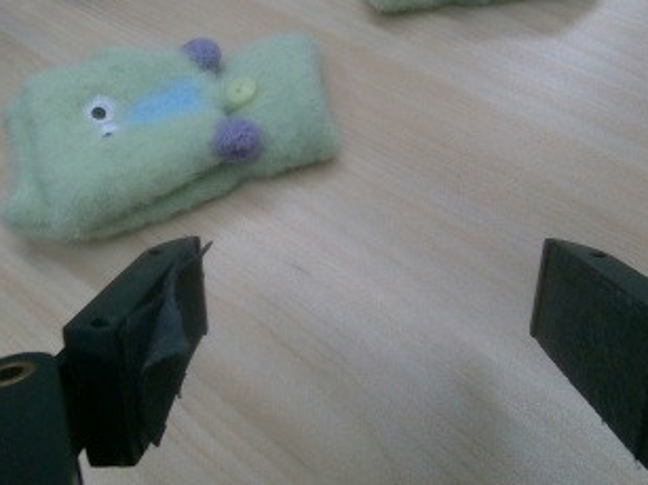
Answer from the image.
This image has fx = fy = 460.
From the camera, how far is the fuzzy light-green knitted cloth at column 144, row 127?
14.4 cm
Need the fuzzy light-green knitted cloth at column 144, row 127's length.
11.1 cm
